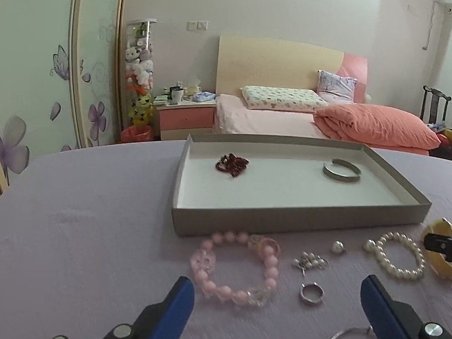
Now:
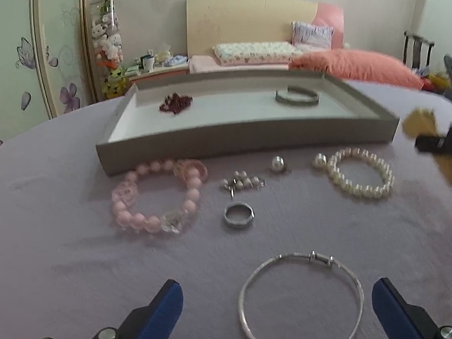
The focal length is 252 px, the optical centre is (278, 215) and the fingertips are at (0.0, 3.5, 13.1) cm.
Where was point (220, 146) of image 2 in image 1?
[289, 225]
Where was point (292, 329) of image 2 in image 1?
out of view
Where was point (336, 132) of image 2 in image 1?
[381, 216]
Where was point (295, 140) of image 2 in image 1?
[347, 223]
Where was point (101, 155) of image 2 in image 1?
[176, 218]
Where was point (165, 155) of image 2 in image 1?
[239, 227]
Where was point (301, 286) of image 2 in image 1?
out of view
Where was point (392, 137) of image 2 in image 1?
[423, 219]
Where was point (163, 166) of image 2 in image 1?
[237, 238]
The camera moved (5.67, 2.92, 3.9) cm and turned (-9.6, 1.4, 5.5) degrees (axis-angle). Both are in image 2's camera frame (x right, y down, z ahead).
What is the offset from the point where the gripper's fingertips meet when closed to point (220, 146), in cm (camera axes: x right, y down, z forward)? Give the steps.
Match in image 1: (289, 225)
Lens distortion: small
With the camera's turn undone = (289, 225) rotated by (9.6, -1.4, -5.5) degrees = (282, 182)
Disparity in x = 282 - 220 = 62 px
Pixels from centre = 282 - 278 = 4 px
Depth = (focal length · move right - pixels from centre · move ahead) / disparity = (252 · 5.67 - 4 · 3.9) / 62 = (1428.84 - 15.6) / 62 = 1413.24 / 62 = 22.8 cm
Right of the camera ≈ -5.5 cm
Down from the camera ≈ -6.5 cm
Offset = (right, down, depth) - fingertips = (-5.5, -6.5, 22.8) - (0.0, 3.5, 13.1) = (-5.5, -10.0, 9.7) cm
Between the fingers? no
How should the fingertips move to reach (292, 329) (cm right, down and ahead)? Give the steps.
Match in image 1: out of view, so can't triangulate
Depth by eye ≈ 12.6 cm
Right of the camera ≈ 0.8 cm
Down from the camera ≈ 6.2 cm
Offset = (right, down, depth) - fingertips = (0.8, 6.2, 12.6) - (0.0, 3.5, 13.1) = (0.8, 2.7, -0.5) cm
Between the fingers? no
